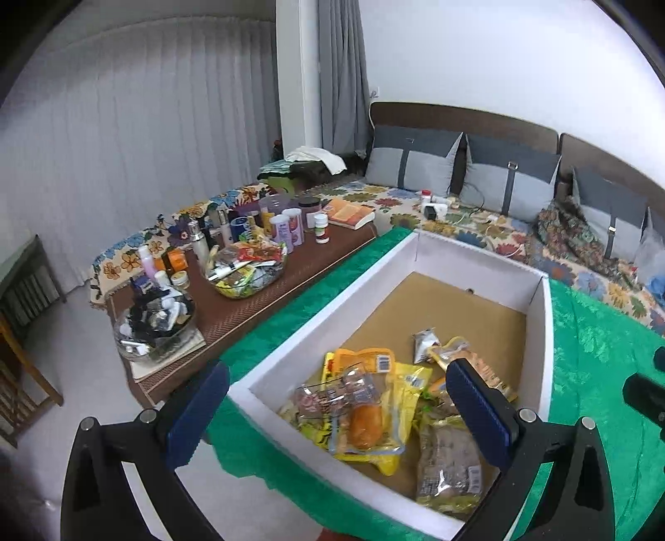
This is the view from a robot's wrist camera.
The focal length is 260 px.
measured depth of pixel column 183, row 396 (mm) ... 72
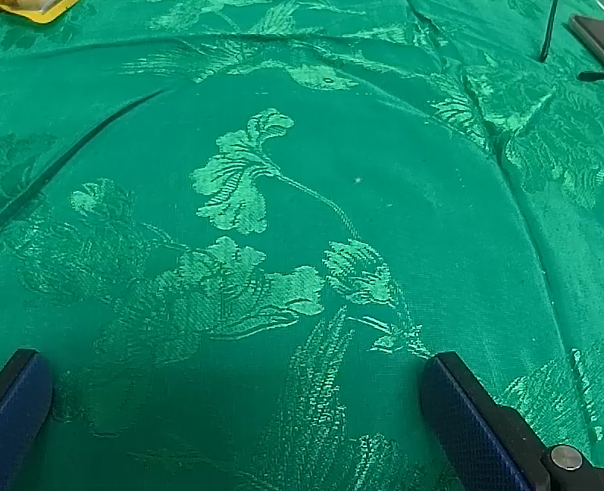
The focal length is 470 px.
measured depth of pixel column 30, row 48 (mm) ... 189
